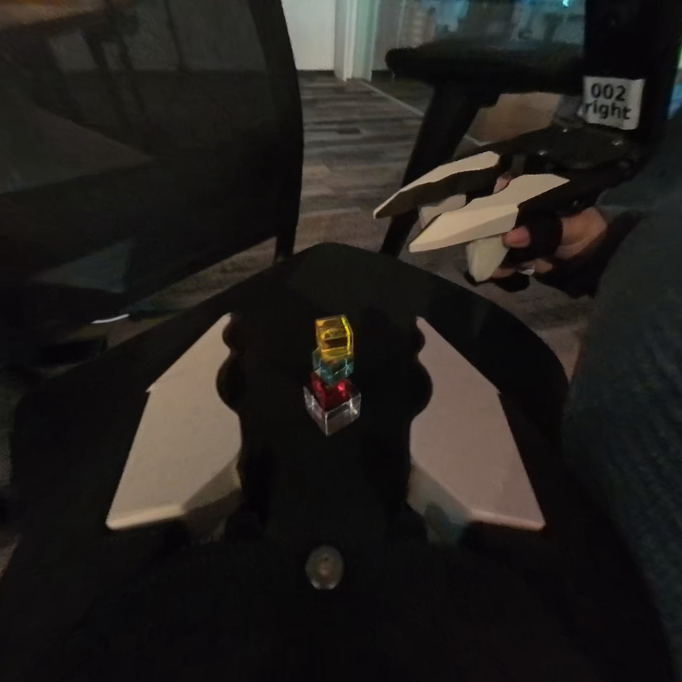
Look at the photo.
(1) How far is the surface at (8, 271) located from the surface at (141, 12)? Measure in millimeters.
Solution: 270 millimeters
(2) What's the z-distance of the black chair seat at pixel (360, 282) from the camera? Measure in millimeters.
Solution: 460 millimeters
(3) Tell me how far into the scene the surface at (141, 12) sits, measured from the camera. Measure in millimeters.
Solution: 296 millimeters
(4) camera to the surface at (620, 355) distance pls
Measure in millimeters.
Solution: 97 millimeters
